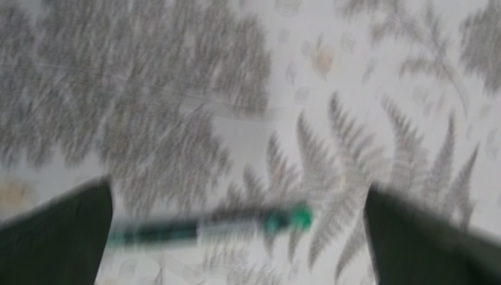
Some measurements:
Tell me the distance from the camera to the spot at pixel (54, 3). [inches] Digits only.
7.6
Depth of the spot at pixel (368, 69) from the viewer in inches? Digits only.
9.3
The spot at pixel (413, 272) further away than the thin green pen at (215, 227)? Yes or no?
no
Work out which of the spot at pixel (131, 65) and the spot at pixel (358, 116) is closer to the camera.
spot at pixel (131, 65)
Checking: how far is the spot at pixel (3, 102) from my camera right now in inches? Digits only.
7.7
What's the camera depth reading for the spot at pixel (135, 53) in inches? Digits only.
8.1
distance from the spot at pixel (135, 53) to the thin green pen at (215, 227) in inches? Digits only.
3.5
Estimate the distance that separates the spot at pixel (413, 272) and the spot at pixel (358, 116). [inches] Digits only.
5.4
